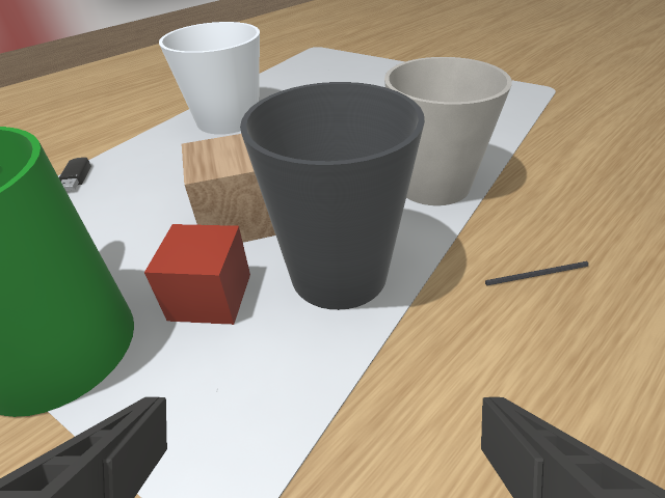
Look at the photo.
Prompt: Does the cup at pixel 335,199 fall at a range of less than 100mm from the camera? Return a boolean.
Response: False

Prompt: what's the gap in depth from the point at 449,104 to the plug at pixel 75,172
Use millimeters.
Response: 105

Prompt: In this picture, how far from the camera is the block at pixel 200,274, in millimeters?
Response: 227

Prompt: how far away is the block at pixel 200,274 from the point at 597,298
Use millimeters.
Response: 229

Prompt: Distance from the plug at pixel 75,172 to the cube at pixel 224,187, in millimeters?
Response: 179

Prompt: What's the z-distance of the point at 597,298 from the camera, in millimeters?
Response: 258

